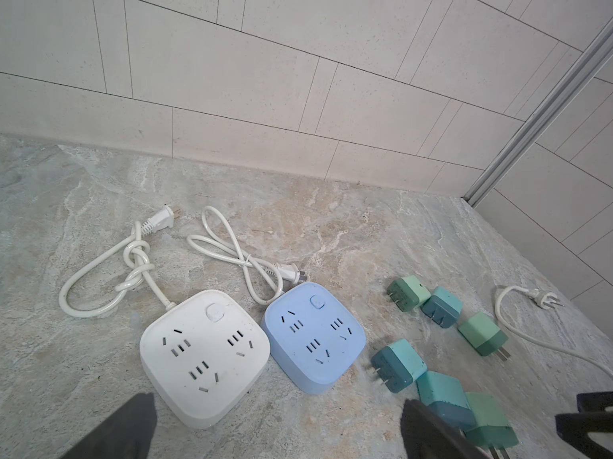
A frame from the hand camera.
If the power strip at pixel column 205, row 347 stays put and the teal plug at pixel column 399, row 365 is nudged so they separate, which way is the teal plug nudged, left or right, as the camera sees it?
(A) left
(B) right
Answer:
B
If a short strip of tape had to go all the way around its width, which is it more likely to reach around, the teal plug or the power strip?
(A) the power strip
(B) the teal plug
Answer:
B
If a pointer moved straight across the picture from right to left, would it pass the teal plug before the power strip?
(A) yes
(B) no
Answer:
A
Which one would be too big for the other's tight-fitting case, the power strip or the teal plug?
(A) the teal plug
(B) the power strip
Answer:
B
